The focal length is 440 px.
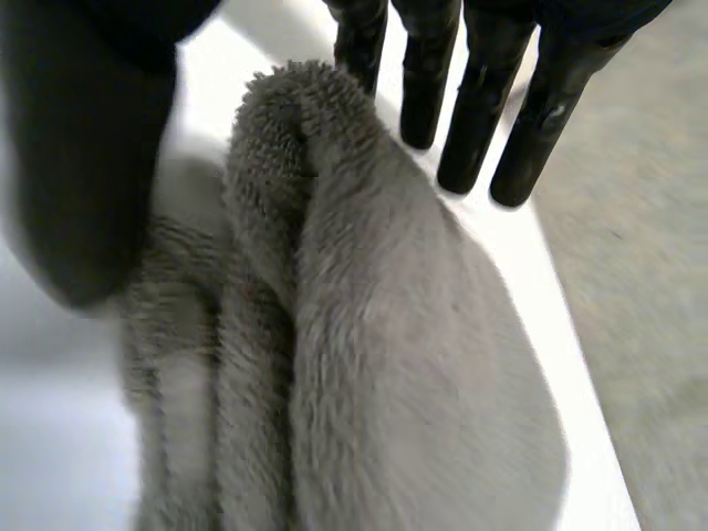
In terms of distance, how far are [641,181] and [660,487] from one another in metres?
0.42

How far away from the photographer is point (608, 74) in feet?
2.45

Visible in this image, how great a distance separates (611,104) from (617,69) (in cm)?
6.9

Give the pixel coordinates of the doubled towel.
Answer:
(376, 365)

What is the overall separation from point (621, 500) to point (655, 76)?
632 mm

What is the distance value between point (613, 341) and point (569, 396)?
0.17 m

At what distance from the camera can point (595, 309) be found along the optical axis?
644 millimetres

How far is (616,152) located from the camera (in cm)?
69.7

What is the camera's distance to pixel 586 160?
2.382ft

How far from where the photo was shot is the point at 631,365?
593mm

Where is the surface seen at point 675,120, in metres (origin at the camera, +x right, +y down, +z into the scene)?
(0.493, -0.215, 0.654)

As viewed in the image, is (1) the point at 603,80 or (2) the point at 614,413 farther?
(1) the point at 603,80

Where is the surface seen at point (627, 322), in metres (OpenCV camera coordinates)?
(0.392, 0.086, 0.611)

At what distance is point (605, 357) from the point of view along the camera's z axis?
24.24 inches

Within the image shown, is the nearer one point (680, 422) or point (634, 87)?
point (680, 422)

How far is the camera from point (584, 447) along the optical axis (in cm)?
47.2

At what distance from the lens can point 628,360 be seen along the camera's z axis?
596 mm
